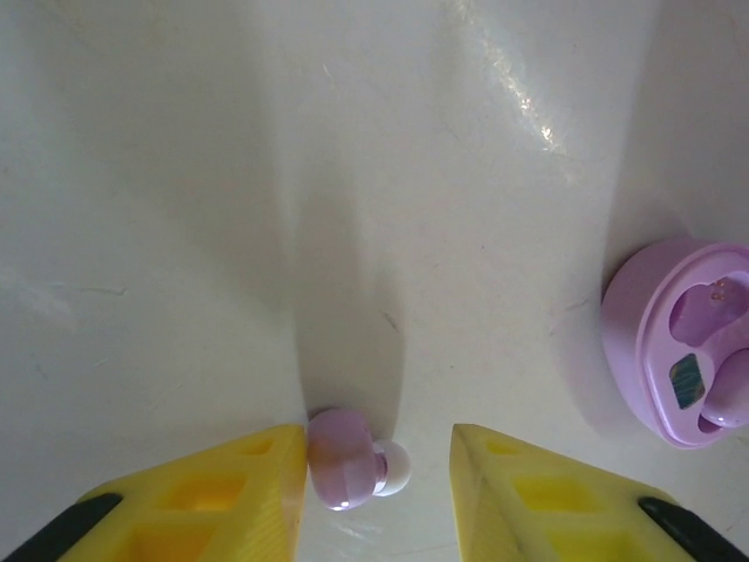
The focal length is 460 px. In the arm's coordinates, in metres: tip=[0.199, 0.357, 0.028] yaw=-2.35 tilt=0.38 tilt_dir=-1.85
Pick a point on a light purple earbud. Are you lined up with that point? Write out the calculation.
Light purple earbud: pixel (344, 458)
Going straight down, the gripper lands at: (373, 435)
Offset right in the image ~ -0.007 m
Offset up in the image ~ -0.003 m
Image right, in the arm's axes = (cos(yaw), sin(yaw)) = (cos(-2.35), sin(-2.35)) = (-0.703, -0.711)
Image up, in the arm's axes = (-sin(yaw), cos(yaw)) = (0.711, -0.703)
Move = offset right * image right + offset up * image up = -0.007 * (-0.703, -0.711) + (-0.003) * (0.711, -0.703) = (0.003, 0.007) m
Target = tip + move = (0.199, 0.357) + (0.003, 0.007) = (0.202, 0.364) m
Length of the move = sqrt(0.003**2 + 0.007**2) = 0.008 m
Lined up (within 0.02 m)? 0.008 < 0.02, so yes
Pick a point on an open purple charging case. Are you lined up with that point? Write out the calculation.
Open purple charging case: pixel (685, 344)
Going straight down, the gripper lands at: (373, 435)
Offset right in the image ~ 0.075 m
Offset up in the image ~ 0.014 m
Image right, in the arm's axes = (cos(yaw), sin(yaw)) = (cos(-2.35), sin(-2.35)) = (-0.703, -0.711)
Image up, in the arm's axes = (-sin(yaw), cos(yaw)) = (0.711, -0.703)
Move = offset right * image right + offset up * image up = 0.075 * (-0.703, -0.711) + 0.014 * (0.711, -0.703) = (-0.043, -0.063) m
Target = tip + move = (0.199, 0.357) + (-0.043, -0.063) = (0.156, 0.294) m
Length of the move = sqrt((-0.043)**2 + (-0.063)**2) = 0.076 m
Lined up (within 0.02 m)? 0.076 >= 0.02, so no
